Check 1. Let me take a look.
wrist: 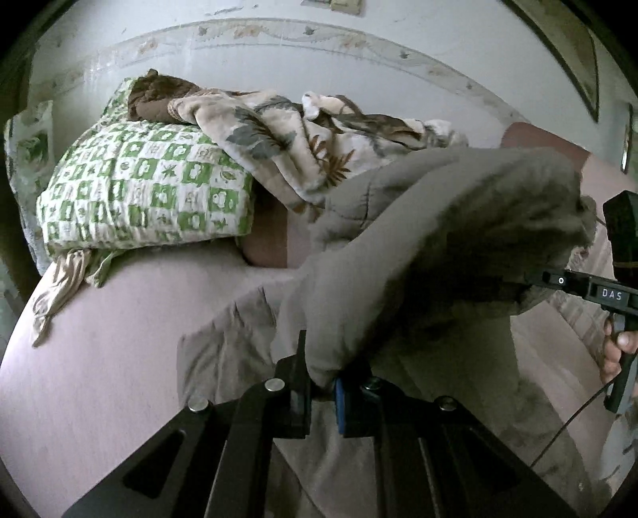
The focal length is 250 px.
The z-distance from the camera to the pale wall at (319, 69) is 49.6 cm.
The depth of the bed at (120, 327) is 28.2 cm.
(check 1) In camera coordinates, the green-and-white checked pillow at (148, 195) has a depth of 29.3 cm.
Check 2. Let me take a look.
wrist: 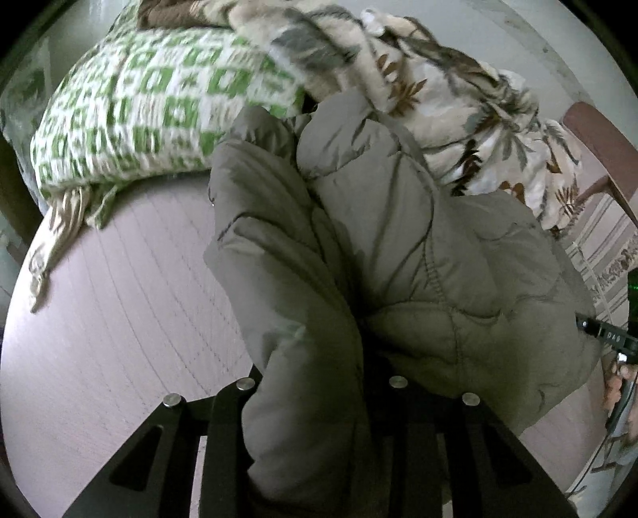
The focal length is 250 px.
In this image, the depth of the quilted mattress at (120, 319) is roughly 21.9 cm.
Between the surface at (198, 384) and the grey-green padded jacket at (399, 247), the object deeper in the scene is the surface at (198, 384).
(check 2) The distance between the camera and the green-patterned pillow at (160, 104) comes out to 17.9 cm.
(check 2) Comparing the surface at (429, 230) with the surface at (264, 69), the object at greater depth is the surface at (264, 69).
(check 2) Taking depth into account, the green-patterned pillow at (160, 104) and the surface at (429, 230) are 29.1 cm apart.
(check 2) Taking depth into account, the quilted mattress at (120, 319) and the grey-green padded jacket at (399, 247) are 30.3 cm apart.
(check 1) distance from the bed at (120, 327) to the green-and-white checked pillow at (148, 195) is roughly 20.7 cm
